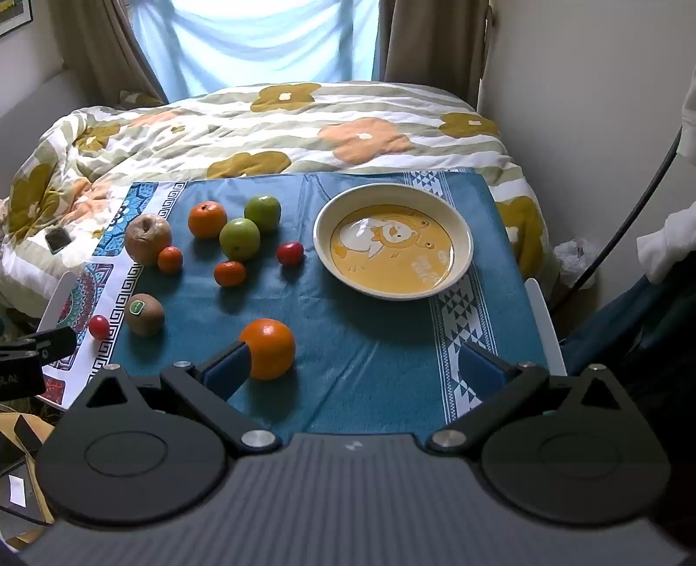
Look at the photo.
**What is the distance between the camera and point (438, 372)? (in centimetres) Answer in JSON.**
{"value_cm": 31.5}

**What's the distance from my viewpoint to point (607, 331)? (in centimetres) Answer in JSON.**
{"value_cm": 36.1}

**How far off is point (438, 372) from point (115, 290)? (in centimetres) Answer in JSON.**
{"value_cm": 43.3}

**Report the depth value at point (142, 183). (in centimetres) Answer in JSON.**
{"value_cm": 51.5}

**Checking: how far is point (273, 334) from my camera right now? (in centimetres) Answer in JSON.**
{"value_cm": 28.9}

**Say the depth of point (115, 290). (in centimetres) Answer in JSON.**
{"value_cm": 37.0}

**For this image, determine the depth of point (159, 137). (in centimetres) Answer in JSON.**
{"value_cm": 99.3}

